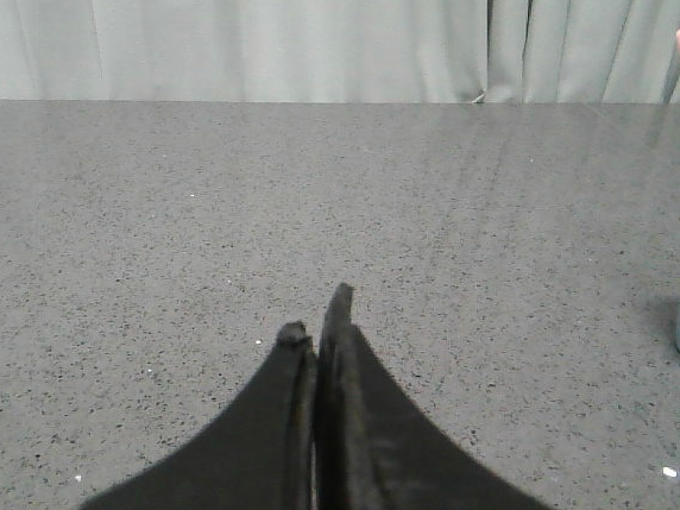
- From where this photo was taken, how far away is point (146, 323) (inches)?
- Around 16.2 inches.
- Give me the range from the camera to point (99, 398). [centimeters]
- It's 35.3 centimeters away.
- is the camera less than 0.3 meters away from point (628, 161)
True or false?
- False.
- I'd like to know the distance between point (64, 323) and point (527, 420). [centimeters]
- Around 31.1 centimeters.
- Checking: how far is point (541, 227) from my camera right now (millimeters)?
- The depth is 546 millimeters.
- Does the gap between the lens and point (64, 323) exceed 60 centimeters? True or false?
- False.
